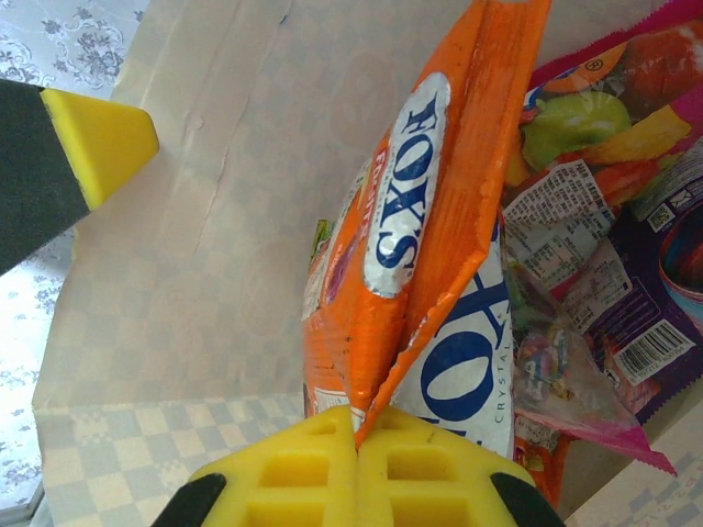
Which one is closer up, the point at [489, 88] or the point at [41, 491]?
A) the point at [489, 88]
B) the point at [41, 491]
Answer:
A
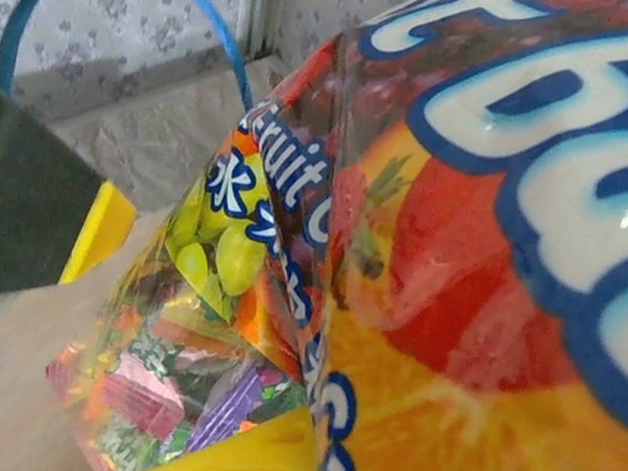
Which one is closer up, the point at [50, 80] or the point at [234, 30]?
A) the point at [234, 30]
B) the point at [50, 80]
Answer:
B
